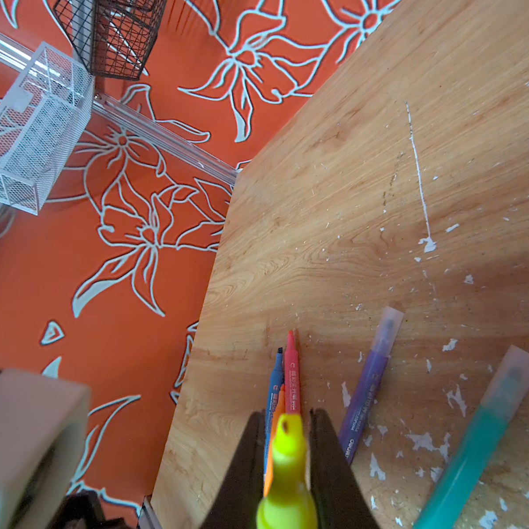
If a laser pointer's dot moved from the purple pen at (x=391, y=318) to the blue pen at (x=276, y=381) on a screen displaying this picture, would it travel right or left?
left
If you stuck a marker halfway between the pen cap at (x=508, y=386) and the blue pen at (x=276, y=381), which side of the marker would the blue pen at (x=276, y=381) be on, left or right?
left
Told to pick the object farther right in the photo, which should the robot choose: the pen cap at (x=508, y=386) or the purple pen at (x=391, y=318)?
the pen cap
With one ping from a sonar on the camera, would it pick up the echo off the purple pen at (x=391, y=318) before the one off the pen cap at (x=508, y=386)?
no
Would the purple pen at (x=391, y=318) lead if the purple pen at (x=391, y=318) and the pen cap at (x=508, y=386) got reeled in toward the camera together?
no
